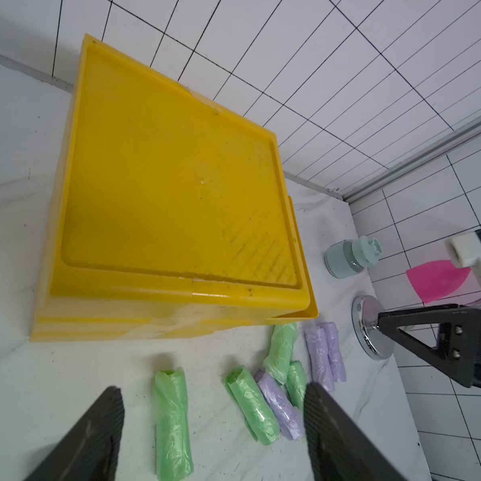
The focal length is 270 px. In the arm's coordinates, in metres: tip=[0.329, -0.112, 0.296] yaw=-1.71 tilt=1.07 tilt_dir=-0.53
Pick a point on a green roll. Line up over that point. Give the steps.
Green roll: pixel (171, 398)
Spot straight below the gripper: (64, 392)
Gap right in the picture ~ 0.113 m
Gap up in the picture ~ -0.005 m
Picture right, in the arm's axes = (cos(yaw), sin(yaw)) = (cos(-1.71), sin(-1.71)) = (-0.139, -0.990)
Picture up, in the arm's axes = (-sin(yaw), cos(yaw)) = (0.990, -0.139)
Move = gap right * picture right + gap up * picture up = 0.113 * (-0.139, -0.990) + (-0.005) * (0.990, -0.139) = (-0.021, -0.111) m
Goal = tip + move = (0.329, -0.112) + (-0.021, -0.111) = (0.308, -0.223) m
Length of the move = sqrt((-0.021)**2 + (-0.111)**2) = 0.113 m
Already lined up (within 0.02 m)? 0.113 >= 0.02, so no
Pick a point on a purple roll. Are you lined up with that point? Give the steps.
Purple roll: pixel (288, 416)
Spot straight below the gripper: (64, 392)
Gap right in the picture ~ 0.321 m
Gap up in the picture ~ -0.032 m
Picture right, in the arm's axes = (cos(yaw), sin(yaw)) = (cos(-1.71), sin(-1.71)) = (-0.139, -0.990)
Picture up, in the arm's axes = (-sin(yaw), cos(yaw)) = (0.990, -0.139)
Move = gap right * picture right + gap up * picture up = 0.321 * (-0.139, -0.990) + (-0.032) * (0.990, -0.139) = (-0.076, -0.313) m
Goal = tip + move = (0.329, -0.112) + (-0.076, -0.313) = (0.253, -0.425) m
Length of the move = sqrt((-0.076)**2 + (-0.313)**2) = 0.322 m
Lined up (within 0.02 m)? 0.322 >= 0.02, so no
